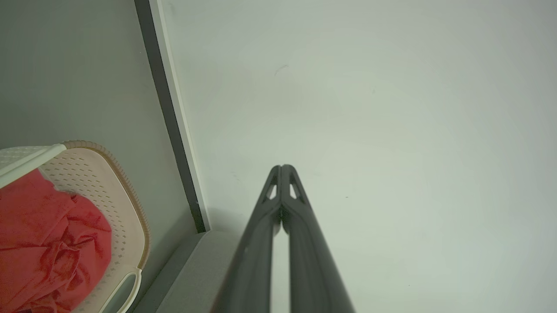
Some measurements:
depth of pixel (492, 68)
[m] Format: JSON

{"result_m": 0.253}

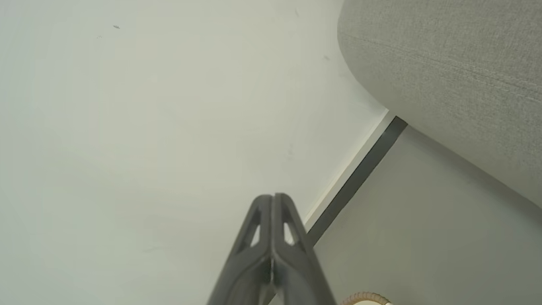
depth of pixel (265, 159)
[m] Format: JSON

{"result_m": 0.669}

